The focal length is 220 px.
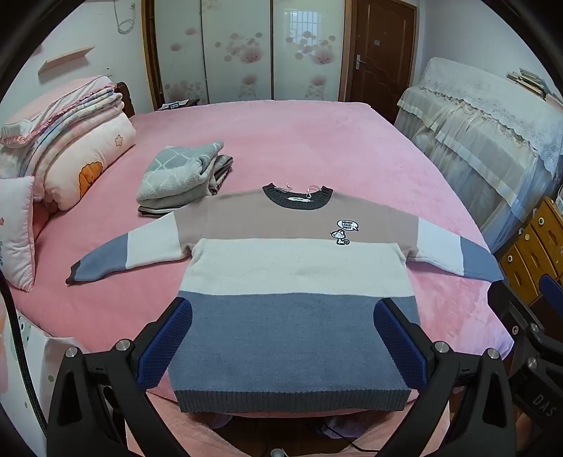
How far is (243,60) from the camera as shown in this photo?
5.232 feet

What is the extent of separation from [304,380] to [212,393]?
144mm

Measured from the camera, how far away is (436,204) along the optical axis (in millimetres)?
540

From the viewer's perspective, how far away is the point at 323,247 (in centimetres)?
43.5

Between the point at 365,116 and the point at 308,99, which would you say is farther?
the point at 308,99

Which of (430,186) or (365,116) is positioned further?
(365,116)

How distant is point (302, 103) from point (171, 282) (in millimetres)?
1422

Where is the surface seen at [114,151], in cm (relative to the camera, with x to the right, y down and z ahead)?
(-80.9, -42.8, 76.7)

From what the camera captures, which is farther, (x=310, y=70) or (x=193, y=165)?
(x=310, y=70)

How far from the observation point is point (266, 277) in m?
0.389

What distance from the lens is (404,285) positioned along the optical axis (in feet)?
1.216

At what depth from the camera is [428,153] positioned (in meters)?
1.213

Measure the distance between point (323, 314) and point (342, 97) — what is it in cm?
229.4

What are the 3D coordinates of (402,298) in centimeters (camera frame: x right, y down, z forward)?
(22.9, 11.2, 35.2)

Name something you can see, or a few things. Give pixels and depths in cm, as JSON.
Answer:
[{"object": "pink bed", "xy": [282, 141], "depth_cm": 81.5}, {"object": "small striped sweater", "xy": [296, 267], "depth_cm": 40.3}]

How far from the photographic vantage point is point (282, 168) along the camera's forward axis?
0.659 metres

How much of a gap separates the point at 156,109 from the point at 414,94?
2687mm

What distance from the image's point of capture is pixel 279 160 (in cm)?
69.8
